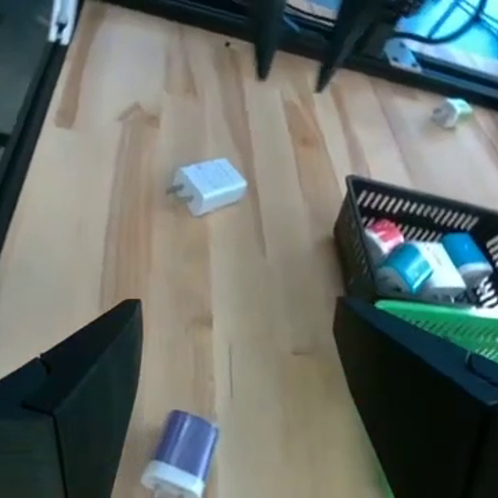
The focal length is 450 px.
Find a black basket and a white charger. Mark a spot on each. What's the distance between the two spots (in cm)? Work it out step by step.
Black basket: at (426, 215), depth ≈ 38.0 cm
White charger: at (208, 187), depth ≈ 34.8 cm
Gap in the image plane ≈ 18.6 cm
Depth gap = 38.0 - 34.8 = 3.2 cm
Total distance = √(gap in the image plane² + depth gap²) = √(18.6² + 3.2²) = 18.9 cm
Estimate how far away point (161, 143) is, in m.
0.401
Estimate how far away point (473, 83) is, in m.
0.648
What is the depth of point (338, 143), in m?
0.484
